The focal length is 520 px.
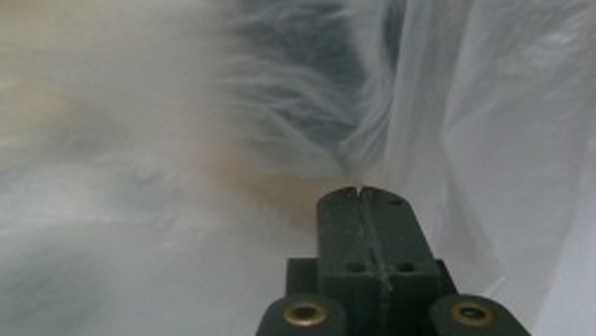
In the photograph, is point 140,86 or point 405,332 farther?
point 140,86

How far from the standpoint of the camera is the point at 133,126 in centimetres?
17.9

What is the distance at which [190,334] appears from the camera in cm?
14.4

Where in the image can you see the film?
(519, 93)

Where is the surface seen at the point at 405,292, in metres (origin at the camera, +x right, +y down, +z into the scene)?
(0.017, 0.019, 0.079)

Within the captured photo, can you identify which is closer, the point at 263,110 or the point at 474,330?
the point at 474,330

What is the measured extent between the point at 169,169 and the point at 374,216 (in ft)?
0.31

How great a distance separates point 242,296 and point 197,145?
5.4 centimetres

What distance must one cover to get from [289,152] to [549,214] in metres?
0.10

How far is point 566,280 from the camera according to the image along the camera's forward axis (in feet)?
0.56

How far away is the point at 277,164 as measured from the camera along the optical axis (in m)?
0.17

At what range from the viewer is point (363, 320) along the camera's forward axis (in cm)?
7.8

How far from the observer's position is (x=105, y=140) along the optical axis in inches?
6.97

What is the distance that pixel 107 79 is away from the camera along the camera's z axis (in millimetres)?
186

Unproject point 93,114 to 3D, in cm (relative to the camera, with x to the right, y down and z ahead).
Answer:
(-7.1, -1.8, 18.1)

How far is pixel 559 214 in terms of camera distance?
0.18 meters

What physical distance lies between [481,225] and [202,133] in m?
0.10
